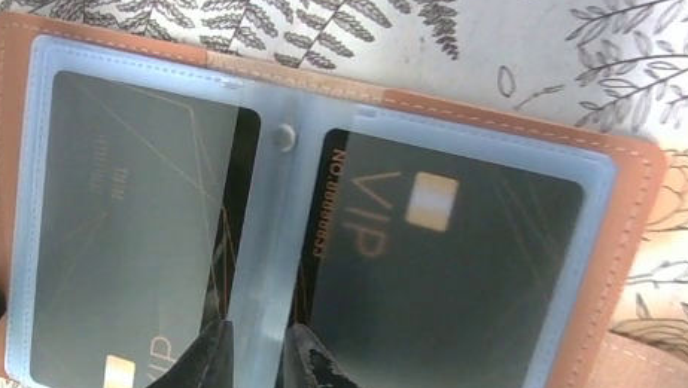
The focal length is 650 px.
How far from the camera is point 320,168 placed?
5.62 inches

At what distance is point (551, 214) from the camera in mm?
136

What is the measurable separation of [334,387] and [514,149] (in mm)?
63

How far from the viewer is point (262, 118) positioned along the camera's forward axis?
0.144 metres

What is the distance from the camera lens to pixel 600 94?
14.4 centimetres

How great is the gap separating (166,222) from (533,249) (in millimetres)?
83

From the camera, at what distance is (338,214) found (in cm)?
14.3

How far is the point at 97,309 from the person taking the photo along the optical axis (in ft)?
0.520

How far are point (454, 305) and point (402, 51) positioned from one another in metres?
0.057

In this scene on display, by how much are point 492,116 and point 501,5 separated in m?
0.023

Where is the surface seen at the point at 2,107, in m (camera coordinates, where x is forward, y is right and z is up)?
(0.162, -0.090, 0.023)

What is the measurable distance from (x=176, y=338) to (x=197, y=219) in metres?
0.032

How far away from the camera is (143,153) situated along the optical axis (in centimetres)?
15.0

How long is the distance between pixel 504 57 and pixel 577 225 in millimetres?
39

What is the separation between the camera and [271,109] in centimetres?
14.4

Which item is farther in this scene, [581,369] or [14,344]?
[14,344]

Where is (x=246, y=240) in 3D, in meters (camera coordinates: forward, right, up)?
(0.148, -0.023, -0.011)

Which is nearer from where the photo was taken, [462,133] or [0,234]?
[462,133]

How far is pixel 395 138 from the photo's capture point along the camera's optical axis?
0.139 m

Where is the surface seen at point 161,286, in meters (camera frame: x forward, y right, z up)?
(0.154, -0.045, -0.023)
